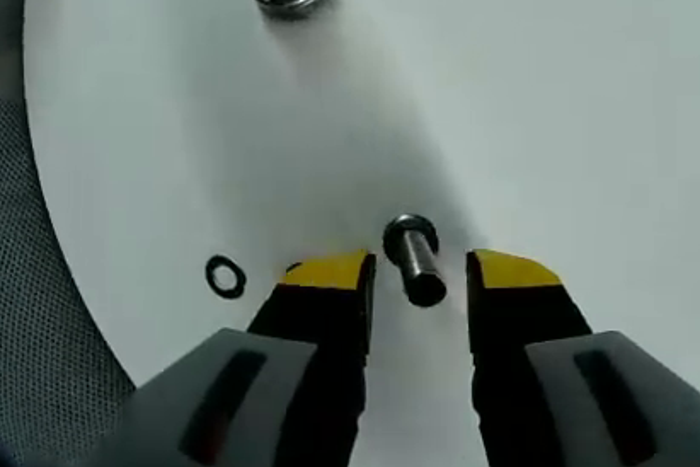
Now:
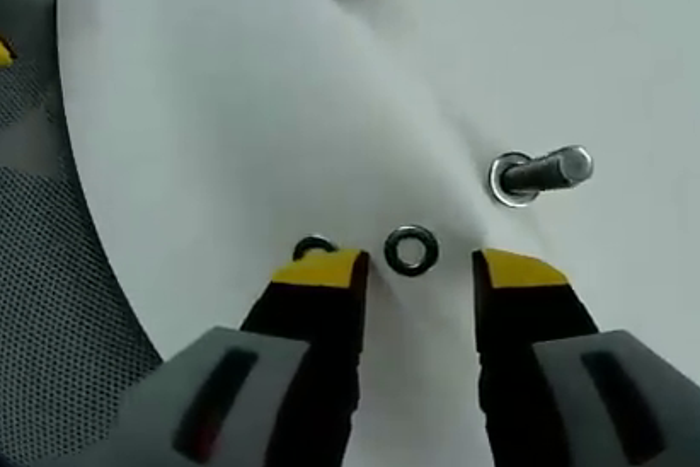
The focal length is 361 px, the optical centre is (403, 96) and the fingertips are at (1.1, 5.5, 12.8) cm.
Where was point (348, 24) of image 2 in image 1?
[274, 50]
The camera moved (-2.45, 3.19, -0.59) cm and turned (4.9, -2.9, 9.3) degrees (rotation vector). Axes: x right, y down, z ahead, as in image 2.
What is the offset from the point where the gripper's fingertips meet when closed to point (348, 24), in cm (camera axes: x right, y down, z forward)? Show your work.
In image 1: (274, 50)
Lens distortion: small
With the camera's turn undone = (274, 50) rotated by (-4.9, 2.9, -9.3) degrees = (292, 101)
Disparity in y = 101 - 24 = 77 px
Pixels from centre = 101 - 96 = 5 px
Depth = (focal length * move down - pixels from centre * move ahead) / disparity = (361 * 3.19 - 5 * (-0.59)) / 77 = (1151.59 - (-2.95)) / 77 = 1154.54 / 77 = 15.0 cm
Right of the camera = (x - centre x) * depth / focal length = (348 - 403) * 15.0 / 361 = -2.3 cm
Down from the camera = (y - centre y) * depth / focal length = (24 - 96) * 15.0 / 361 = -3.0 cm
From the fingertips = (right, down, depth) - fingertips = (-2.3, -3.0, 15.0) - (1.1, 5.5, 12.8) = (-3.4, -8.5, 2.2) cm
Between the fingers? no
